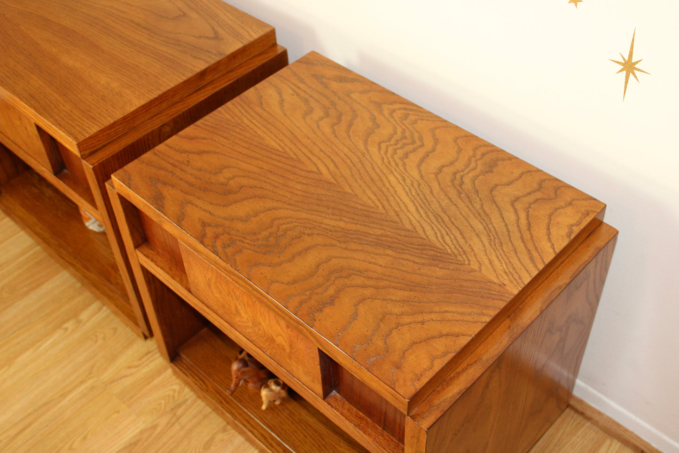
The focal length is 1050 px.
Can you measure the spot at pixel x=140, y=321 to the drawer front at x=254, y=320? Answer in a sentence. The segment joining the spot at pixel x=140, y=321 and the drawer front at x=254, y=320 has a length of 1.8 feet.
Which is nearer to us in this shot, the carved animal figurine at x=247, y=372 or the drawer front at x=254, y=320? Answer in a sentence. Between the carved animal figurine at x=247, y=372 and the drawer front at x=254, y=320, the lens is nearest to the drawer front.
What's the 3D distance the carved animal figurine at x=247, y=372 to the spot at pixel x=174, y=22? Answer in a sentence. The straight-line distance between the carved animal figurine at x=247, y=372 and the spot at pixel x=174, y=22 is 2.0 feet.
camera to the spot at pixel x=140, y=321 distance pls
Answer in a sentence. The spot at pixel x=140, y=321 has a depth from the camera of 6.4 feet.
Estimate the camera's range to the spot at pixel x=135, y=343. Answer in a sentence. In camera coordinates, the spot at pixel x=135, y=343 has a depth of 6.6 feet.
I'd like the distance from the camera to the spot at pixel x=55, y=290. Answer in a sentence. The camera depth at the spot at pixel x=55, y=290 is 6.9 feet.
